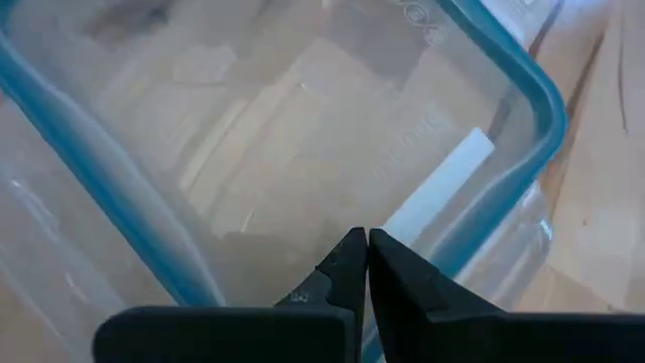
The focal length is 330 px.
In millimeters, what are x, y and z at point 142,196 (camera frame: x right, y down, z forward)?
(-71, 4, 127)

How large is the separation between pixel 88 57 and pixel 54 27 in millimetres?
16

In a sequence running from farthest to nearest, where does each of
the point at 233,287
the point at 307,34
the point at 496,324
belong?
the point at 307,34, the point at 233,287, the point at 496,324

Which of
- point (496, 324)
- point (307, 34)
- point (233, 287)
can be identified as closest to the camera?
point (496, 324)

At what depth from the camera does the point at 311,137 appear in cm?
14.5

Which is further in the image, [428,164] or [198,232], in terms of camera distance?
[428,164]

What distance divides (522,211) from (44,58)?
21.4cm

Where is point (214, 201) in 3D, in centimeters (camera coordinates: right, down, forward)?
(-4.5, 0.7, 13.2)

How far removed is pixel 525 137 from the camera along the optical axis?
163 mm

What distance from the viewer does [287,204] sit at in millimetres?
138

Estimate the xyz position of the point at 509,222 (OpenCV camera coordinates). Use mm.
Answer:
(86, 18, 151)

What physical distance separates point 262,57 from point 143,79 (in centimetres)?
5.0

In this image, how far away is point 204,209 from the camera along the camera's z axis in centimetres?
13.1

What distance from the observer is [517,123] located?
6.45 inches

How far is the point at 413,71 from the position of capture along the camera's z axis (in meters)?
0.16

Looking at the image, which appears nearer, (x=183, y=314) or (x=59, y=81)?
(x=183, y=314)

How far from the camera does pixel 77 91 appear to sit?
12.8 cm

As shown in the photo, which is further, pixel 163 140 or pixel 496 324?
pixel 163 140

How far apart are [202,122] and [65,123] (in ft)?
0.17

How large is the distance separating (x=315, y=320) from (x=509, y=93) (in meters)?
0.17

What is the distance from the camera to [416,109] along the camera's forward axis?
0.515 feet

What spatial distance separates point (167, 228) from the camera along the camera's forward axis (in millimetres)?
126

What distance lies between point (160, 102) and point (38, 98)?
0.140 ft
